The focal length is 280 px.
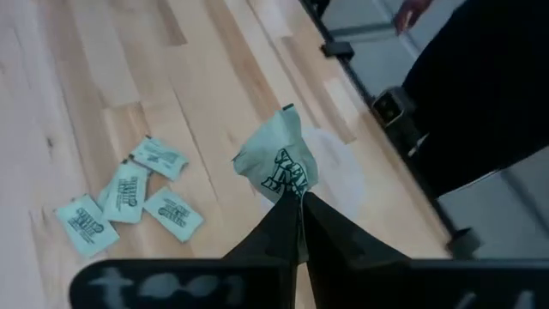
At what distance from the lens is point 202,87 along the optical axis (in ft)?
1.26

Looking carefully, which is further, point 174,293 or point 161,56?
point 161,56

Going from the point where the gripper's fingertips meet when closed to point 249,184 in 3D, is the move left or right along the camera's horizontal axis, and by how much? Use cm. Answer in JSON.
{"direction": "left", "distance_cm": 4.4}

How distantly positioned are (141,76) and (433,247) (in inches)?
18.00

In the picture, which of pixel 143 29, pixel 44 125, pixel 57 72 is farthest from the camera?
pixel 143 29

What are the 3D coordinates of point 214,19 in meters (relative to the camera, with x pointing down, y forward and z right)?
(-0.221, 0.445, -0.099)

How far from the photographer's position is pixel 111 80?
1.157 ft

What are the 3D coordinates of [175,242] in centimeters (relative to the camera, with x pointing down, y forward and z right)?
(9.1, 29.5, -10.8)

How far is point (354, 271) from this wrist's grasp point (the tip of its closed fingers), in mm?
55

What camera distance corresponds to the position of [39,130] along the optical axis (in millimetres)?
305

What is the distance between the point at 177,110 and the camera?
36.0cm

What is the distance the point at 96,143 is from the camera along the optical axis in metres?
0.32

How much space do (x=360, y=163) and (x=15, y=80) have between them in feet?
1.47

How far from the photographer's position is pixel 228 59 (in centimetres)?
41.8

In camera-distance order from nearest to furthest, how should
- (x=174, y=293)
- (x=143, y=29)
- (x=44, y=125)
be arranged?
(x=174, y=293)
(x=44, y=125)
(x=143, y=29)

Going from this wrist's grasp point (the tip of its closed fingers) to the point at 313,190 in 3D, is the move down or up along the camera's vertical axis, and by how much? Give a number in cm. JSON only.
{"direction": "down", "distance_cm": 2.5}

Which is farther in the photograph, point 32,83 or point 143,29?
point 143,29

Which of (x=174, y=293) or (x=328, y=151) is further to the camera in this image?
(x=328, y=151)

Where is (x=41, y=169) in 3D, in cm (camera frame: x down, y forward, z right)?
(1.3, 29.0, -24.8)

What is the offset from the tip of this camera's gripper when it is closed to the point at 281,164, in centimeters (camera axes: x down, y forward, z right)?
(-1.6, 0.0, -0.8)

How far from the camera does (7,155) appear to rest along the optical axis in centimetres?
28.7

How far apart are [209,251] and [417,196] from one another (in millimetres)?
302

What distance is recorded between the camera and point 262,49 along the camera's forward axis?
446mm

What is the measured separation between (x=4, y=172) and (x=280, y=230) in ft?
1.13

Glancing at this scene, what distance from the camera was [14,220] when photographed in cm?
26.6

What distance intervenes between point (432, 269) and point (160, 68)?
0.41m

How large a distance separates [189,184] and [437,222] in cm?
34.7
